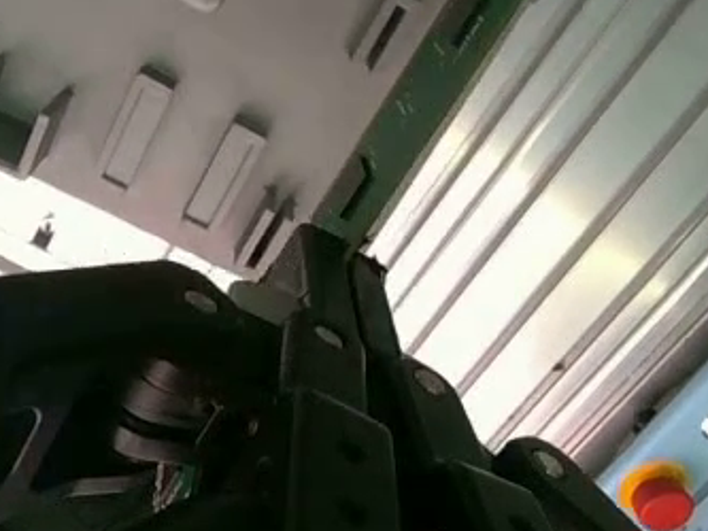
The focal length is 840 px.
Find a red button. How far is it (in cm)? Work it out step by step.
Location: (662, 506)
Edge pixels: (641, 483), (683, 525)
Span in pixels = √((683 − 641)² + (525 − 483)²) = 59 px
Physical span ≈ 3.1 cm
Distance = focal length × physical span / span in pixels = 840 × 3.1 / 59 = 44.1 cm
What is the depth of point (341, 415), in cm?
9.8
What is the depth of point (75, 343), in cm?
9.4
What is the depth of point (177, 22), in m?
0.372
